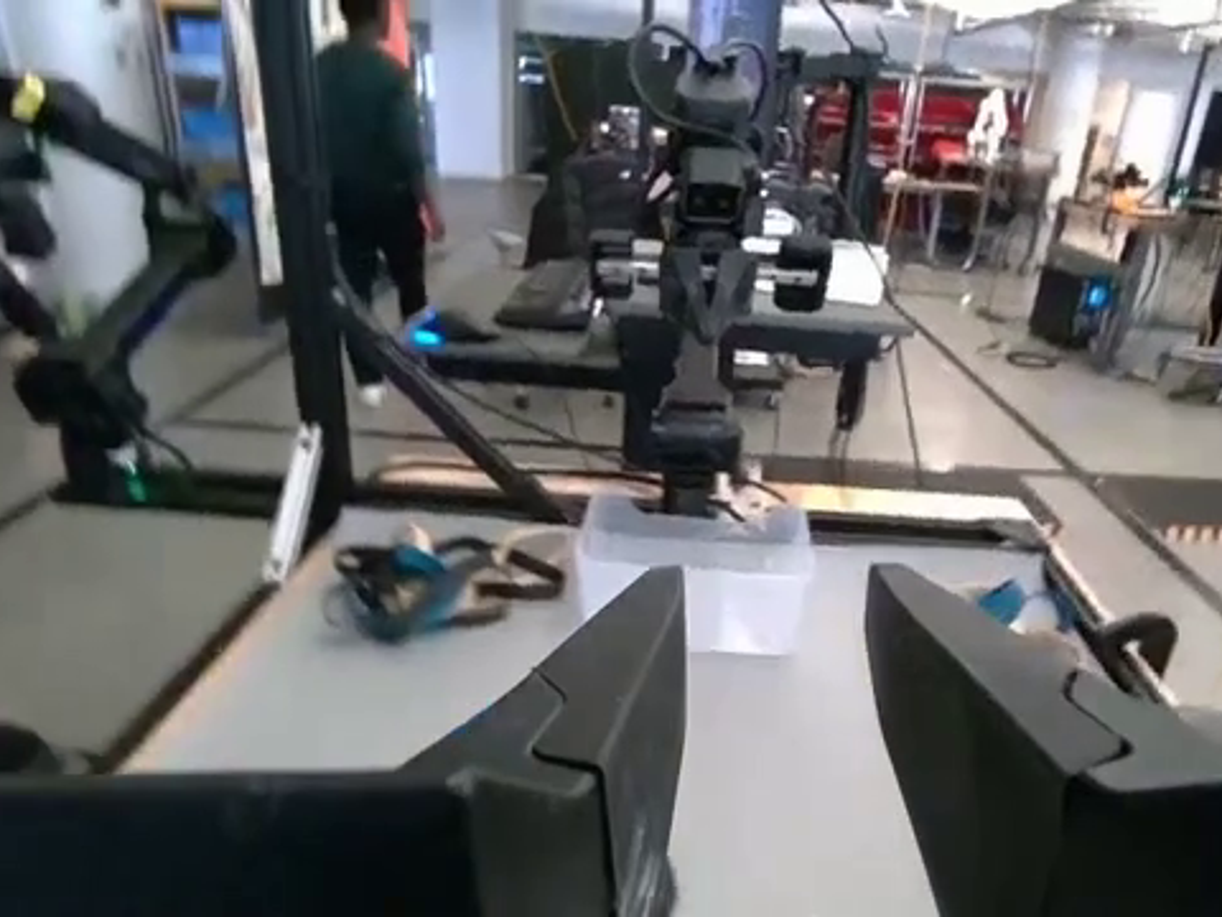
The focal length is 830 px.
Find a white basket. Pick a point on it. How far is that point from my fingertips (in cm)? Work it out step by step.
Where the fingertips would meet: pixel (785, 603), depth ≈ 10.9 cm
White basket: pixel (737, 582), depth ≈ 66.4 cm
Ahead = object depth - fingertip depth = 66.4 - 10.9 = 55.5 cm
Right of the fingertips ≈ 1.5 cm
Down from the fingertips ≈ 7.7 cm
Straight-line distance = sqrt(ahead^2 + right^2 + down^2) = sqrt(55.5^2 + 1.5^2 + 7.7^2) = 56.1 cm
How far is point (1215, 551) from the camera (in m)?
2.77
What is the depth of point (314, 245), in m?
0.71
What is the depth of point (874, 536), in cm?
90.2
